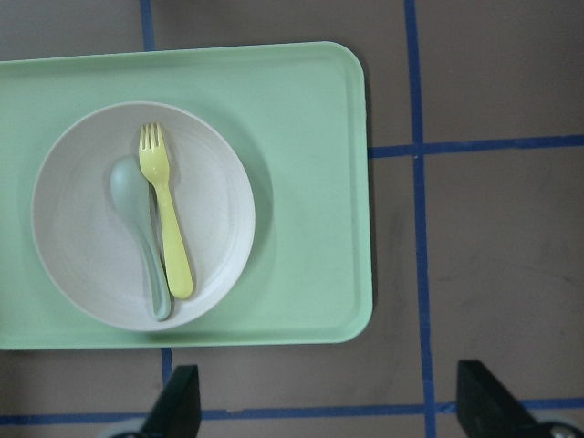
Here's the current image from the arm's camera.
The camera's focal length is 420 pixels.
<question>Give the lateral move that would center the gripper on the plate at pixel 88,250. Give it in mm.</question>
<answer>210 mm to the left</answer>
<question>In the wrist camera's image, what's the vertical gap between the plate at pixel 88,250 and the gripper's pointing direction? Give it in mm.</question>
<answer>4 mm up</answer>
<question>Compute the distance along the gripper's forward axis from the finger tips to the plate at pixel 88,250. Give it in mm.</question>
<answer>242 mm</answer>
